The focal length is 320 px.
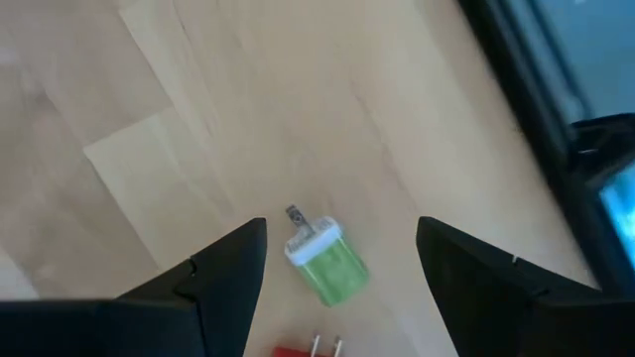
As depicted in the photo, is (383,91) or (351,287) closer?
(351,287)

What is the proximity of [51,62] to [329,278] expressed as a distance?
16.7cm

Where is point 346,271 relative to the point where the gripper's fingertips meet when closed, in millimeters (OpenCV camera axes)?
(4, 27, 47)

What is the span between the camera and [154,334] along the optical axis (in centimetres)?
4.5

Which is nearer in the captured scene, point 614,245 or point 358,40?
point 358,40

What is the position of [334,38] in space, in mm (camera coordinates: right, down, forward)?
(11, -83, 191)

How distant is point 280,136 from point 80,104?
0.319 feet

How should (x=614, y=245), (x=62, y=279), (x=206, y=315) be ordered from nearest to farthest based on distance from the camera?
1. (x=206, y=315)
2. (x=62, y=279)
3. (x=614, y=245)

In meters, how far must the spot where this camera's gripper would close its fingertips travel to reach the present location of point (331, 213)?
0.077

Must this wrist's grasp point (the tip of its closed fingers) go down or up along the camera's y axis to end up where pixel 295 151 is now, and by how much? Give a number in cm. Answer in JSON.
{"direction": "up", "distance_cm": 3.3}

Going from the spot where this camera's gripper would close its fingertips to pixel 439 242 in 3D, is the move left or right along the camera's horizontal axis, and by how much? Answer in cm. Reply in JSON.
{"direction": "right", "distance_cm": 2.4}

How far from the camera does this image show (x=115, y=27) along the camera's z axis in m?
0.159

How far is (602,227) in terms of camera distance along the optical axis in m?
0.221

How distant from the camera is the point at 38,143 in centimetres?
14.8

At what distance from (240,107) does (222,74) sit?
2.0 centimetres

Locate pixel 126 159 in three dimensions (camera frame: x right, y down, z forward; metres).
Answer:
(-0.094, -0.009, 0.158)

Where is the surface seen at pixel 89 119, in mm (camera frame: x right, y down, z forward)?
(-109, -28, 154)

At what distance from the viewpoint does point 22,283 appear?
144 mm

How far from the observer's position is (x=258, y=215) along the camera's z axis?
0.174m

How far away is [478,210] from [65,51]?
9.86 inches

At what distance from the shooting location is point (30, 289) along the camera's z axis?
0.145 m

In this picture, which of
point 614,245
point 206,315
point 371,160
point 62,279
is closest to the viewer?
point 206,315

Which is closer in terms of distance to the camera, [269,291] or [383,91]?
[269,291]

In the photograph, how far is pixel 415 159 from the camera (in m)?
0.203

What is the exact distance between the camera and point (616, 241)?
8.77 inches

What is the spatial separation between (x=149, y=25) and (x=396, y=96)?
143 millimetres

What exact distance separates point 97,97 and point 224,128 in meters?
0.061
